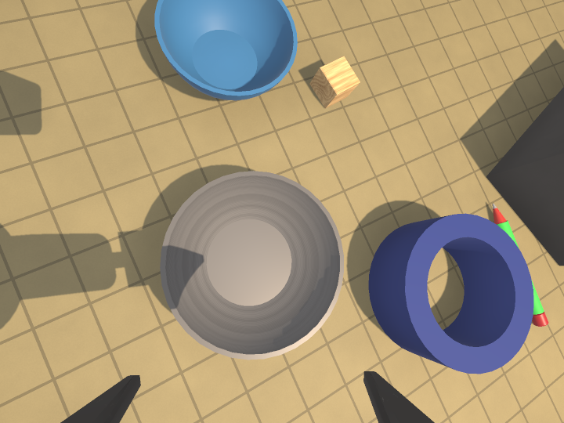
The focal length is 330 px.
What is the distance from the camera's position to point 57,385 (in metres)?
0.201

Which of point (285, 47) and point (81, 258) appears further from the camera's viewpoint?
point (285, 47)

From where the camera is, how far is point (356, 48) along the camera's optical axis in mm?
299

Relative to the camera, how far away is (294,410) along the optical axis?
234 millimetres

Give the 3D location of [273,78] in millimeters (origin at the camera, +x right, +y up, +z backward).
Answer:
(-6, 100, -246)

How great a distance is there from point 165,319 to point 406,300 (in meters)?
0.163

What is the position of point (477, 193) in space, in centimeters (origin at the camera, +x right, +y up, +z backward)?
(18.4, 1.7, -30.8)

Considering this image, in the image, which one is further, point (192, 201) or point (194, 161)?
point (194, 161)

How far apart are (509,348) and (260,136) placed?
0.240 meters

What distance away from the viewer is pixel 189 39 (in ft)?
0.824

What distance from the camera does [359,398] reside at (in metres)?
0.248

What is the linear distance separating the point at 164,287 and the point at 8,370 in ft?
0.352

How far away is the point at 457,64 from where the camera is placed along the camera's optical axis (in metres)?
0.327

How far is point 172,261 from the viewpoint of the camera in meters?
0.203

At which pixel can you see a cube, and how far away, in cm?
[334, 81], 25.7 cm

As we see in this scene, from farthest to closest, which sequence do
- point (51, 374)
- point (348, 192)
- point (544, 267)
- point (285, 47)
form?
point (544, 267)
point (348, 192)
point (285, 47)
point (51, 374)

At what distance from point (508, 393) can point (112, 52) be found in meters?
0.424

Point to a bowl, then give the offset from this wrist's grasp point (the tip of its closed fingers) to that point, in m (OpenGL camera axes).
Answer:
(251, 265), offset (-0.011, 0.020, -0.122)

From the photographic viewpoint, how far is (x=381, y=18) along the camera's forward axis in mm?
312
